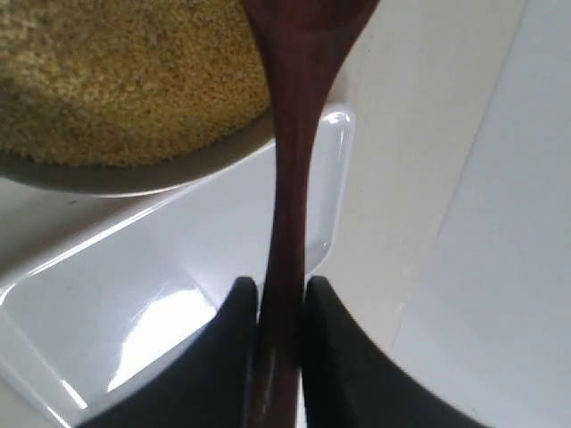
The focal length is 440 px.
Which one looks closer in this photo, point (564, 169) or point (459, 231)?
point (564, 169)

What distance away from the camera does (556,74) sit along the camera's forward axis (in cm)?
45.4

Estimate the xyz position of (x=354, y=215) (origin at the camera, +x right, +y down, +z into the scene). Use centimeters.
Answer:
(7.0, 2.0, 44.0)

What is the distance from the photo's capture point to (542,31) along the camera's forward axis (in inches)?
17.53

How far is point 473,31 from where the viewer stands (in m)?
0.386

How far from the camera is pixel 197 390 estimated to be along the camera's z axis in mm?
67

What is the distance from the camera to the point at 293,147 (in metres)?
0.106

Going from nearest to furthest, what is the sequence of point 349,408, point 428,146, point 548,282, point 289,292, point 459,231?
point 349,408 < point 289,292 < point 428,146 < point 548,282 < point 459,231

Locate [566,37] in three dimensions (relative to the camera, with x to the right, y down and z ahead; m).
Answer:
(0.272, -0.153, 0.428)

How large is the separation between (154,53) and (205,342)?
0.283ft

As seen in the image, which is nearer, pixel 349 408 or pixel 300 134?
pixel 349 408

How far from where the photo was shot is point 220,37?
142mm

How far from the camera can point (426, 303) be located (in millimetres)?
846

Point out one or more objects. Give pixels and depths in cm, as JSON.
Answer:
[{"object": "wooden spoon", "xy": [299, 134], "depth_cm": 10.6}, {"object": "tray", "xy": [134, 304], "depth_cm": 27.9}, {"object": "millet", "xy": [125, 80], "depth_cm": 12.4}]

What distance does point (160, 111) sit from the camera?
0.136m

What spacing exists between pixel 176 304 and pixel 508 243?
49.9cm

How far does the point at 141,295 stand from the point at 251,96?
0.175m
